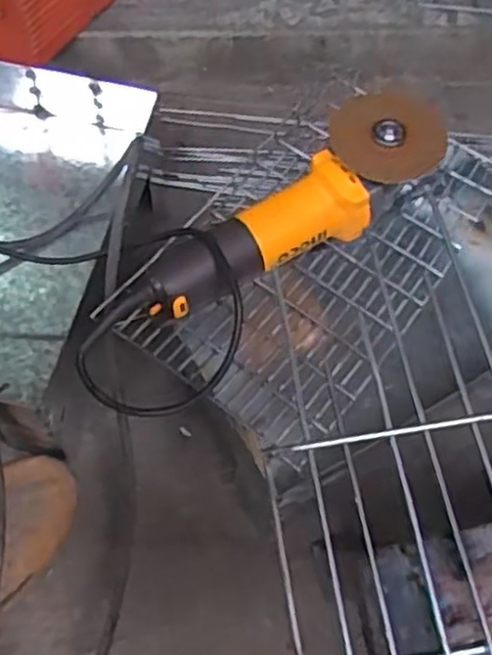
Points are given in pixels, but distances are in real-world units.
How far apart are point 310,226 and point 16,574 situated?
39.3 cm

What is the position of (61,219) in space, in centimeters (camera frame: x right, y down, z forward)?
(-19.4, -11.4, 73.1)

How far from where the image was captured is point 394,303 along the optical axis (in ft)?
2.071

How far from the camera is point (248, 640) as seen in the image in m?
0.668

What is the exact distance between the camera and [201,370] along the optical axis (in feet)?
1.930

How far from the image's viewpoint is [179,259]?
0.575m

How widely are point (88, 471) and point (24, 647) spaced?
16.2 cm

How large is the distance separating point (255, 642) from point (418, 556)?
401mm

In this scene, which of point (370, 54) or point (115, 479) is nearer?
point (115, 479)

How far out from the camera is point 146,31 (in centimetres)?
86.8

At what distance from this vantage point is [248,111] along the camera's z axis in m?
0.959

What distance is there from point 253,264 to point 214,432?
0.227 m

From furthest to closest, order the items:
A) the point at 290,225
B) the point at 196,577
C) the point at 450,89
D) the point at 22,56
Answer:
1. the point at 450,89
2. the point at 22,56
3. the point at 196,577
4. the point at 290,225

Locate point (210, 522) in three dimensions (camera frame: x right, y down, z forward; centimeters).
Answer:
(-3.5, 19.3, 71.7)

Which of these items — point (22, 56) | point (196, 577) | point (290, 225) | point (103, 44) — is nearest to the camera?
point (290, 225)

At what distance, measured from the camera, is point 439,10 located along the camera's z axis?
903 millimetres

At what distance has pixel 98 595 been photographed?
2.215 feet

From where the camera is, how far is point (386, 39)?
90.6 cm

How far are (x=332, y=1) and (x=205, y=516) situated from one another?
25.95 inches

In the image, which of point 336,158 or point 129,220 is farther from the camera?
point 129,220

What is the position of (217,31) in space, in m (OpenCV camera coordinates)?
(-0.036, -0.378, 0.870)

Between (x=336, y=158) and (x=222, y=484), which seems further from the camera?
(x=222, y=484)

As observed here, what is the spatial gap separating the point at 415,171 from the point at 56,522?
0.447m
